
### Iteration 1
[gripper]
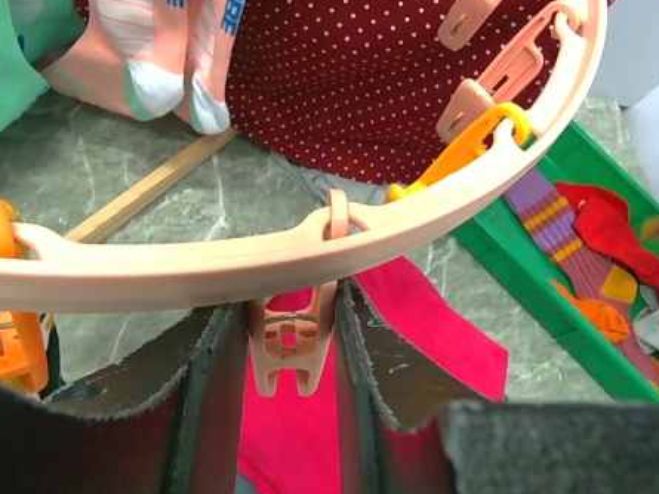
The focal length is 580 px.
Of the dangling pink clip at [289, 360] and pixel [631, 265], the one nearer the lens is the dangling pink clip at [289, 360].
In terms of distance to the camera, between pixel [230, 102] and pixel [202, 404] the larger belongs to pixel [230, 102].

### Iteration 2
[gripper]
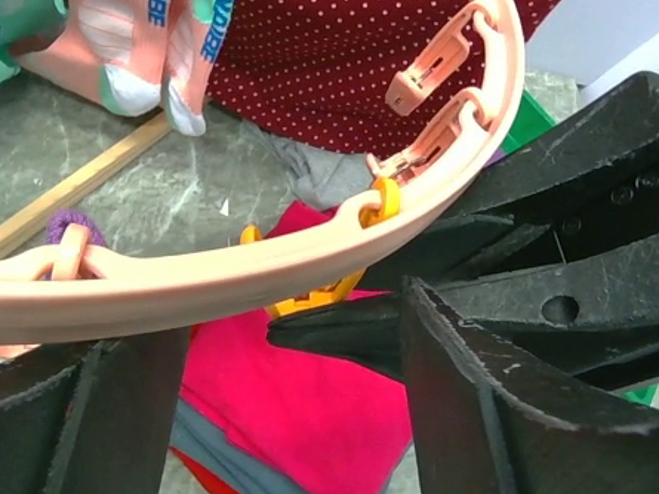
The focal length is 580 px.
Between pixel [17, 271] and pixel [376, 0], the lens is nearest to pixel [17, 271].

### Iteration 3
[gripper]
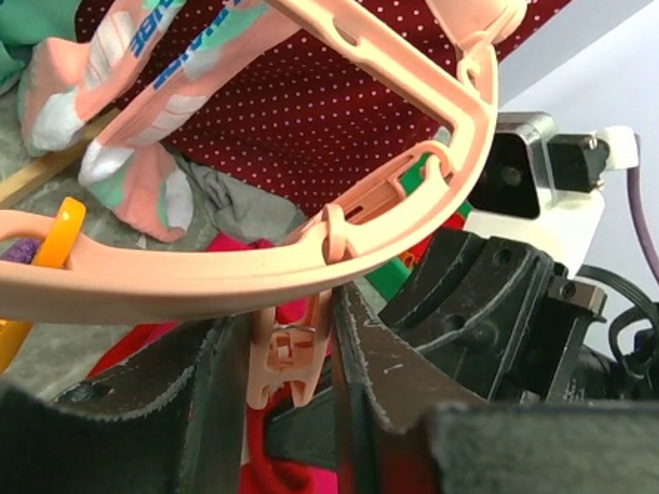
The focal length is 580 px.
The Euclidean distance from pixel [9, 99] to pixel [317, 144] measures 0.283 meters.
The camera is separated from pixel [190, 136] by 0.559 meters.
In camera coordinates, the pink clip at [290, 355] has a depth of 0.150 meters.
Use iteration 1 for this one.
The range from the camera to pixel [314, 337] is 0.147 meters.
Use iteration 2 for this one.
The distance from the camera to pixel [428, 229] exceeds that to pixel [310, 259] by 0.061 meters.
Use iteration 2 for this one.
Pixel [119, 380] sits 0.093 meters from the camera.
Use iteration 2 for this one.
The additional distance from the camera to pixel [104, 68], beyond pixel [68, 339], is 0.390 meters.
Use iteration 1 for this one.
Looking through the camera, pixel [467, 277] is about 0.662 meters away.
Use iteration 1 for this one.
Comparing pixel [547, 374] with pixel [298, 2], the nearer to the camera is pixel [298, 2].
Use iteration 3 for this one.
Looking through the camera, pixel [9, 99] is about 0.510 meters away.
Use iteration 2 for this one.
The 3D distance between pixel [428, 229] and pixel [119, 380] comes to 0.105 meters.
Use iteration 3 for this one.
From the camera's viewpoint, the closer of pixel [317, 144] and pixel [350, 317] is pixel [350, 317].
